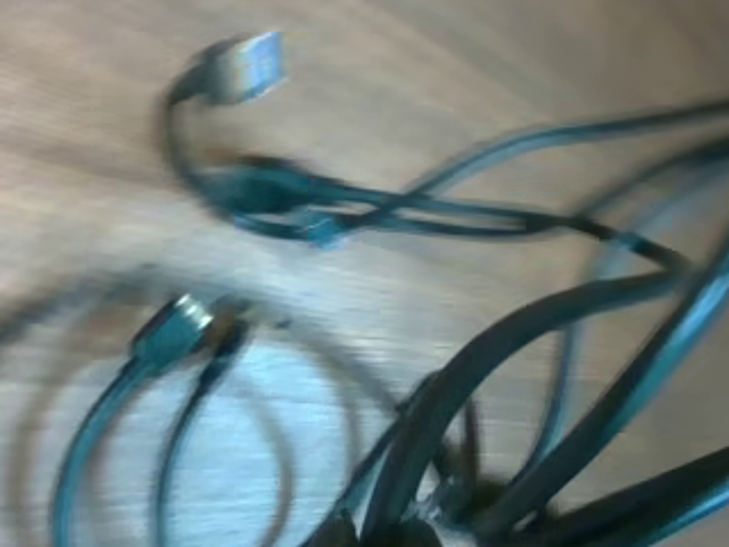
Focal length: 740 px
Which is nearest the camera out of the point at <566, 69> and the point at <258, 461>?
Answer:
The point at <258, 461>
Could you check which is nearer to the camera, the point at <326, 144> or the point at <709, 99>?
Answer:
The point at <326, 144>
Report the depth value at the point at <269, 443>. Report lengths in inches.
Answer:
11.5in
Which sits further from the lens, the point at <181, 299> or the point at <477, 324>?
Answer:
The point at <477, 324>
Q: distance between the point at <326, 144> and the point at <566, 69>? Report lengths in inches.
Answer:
7.5in
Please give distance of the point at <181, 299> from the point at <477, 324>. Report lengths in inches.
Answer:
6.8in
